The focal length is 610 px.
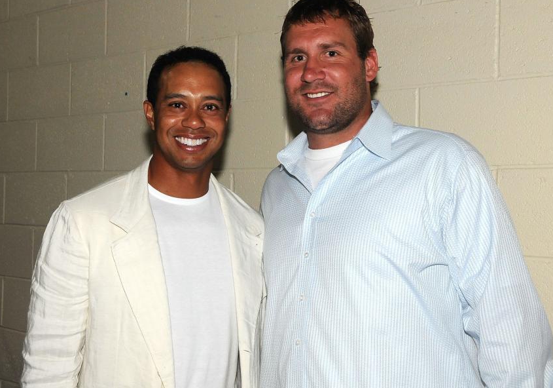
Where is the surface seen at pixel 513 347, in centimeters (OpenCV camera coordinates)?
(57, 37, 146)

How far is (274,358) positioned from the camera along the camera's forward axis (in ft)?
5.80

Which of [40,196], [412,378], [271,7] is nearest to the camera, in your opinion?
[412,378]

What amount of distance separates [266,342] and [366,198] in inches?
20.7

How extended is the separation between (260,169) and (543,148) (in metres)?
1.08

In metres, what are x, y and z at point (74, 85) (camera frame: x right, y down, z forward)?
(-1.00, -0.54, 3.05)

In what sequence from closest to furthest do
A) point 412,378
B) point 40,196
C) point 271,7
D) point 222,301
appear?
point 412,378 < point 222,301 < point 271,7 < point 40,196

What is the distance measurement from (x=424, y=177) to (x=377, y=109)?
315 millimetres

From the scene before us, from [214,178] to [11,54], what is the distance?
1.87 meters

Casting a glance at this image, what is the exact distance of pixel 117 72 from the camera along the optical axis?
2885 millimetres

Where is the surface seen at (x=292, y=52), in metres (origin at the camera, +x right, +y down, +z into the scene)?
(0.05, -0.43, 1.87)

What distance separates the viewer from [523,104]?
73.5 inches

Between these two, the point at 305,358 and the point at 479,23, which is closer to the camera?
the point at 305,358

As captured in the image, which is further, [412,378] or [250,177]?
[250,177]

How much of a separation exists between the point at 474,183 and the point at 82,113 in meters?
2.10

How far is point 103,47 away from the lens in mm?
2939

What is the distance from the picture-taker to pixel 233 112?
2.56m

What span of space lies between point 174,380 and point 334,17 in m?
1.14

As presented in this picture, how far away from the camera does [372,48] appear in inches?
75.0

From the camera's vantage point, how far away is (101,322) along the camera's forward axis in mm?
1693

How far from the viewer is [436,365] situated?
1.54 meters

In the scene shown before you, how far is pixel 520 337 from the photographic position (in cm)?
146

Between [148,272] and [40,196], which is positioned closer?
[148,272]
